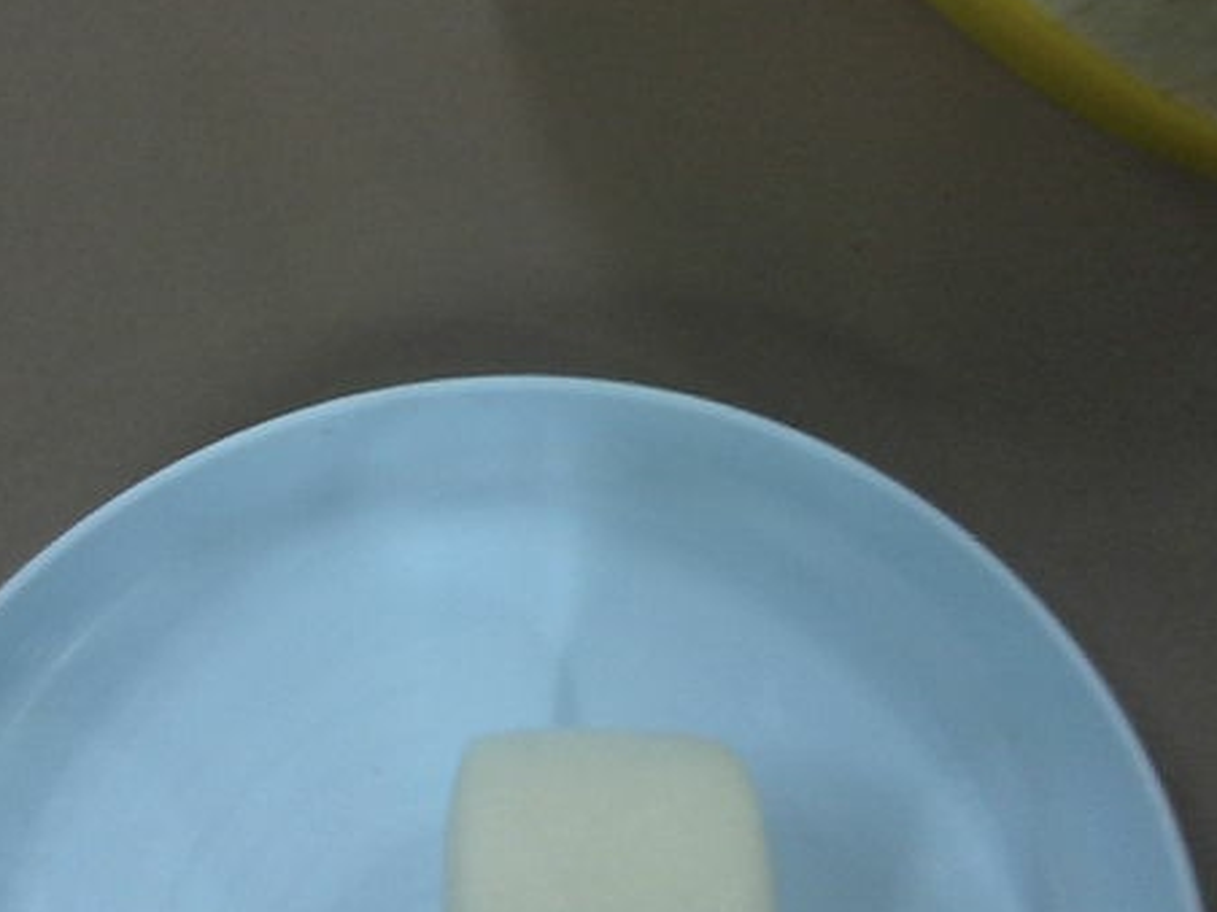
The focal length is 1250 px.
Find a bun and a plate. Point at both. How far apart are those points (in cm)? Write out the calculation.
Bun: at (608, 856), depth: about 11.5 cm
Plate: at (179, 767), depth: about 17.2 cm
Difference across the image: about 5.5 cm
Depth difference = 17.2 - 11.5 = 5.7 cm
Straight-line distance = sqrt(difference across the image^2 + depth difference^2) = sqrt(5.5^2 + 5.7^2) = 7.9 cm
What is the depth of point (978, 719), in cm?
17.1
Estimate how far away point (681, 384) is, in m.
0.18
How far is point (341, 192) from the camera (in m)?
0.18
